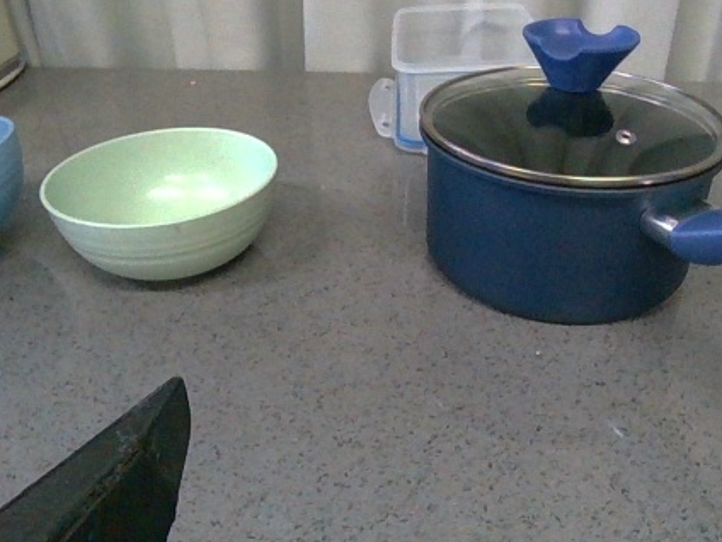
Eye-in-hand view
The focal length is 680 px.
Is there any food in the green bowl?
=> No, it's empty.
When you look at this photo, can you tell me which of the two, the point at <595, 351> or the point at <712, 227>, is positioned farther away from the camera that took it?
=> The point at <595, 351>
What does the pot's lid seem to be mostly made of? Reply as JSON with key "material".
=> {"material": "glass"}
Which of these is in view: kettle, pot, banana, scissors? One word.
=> Pot
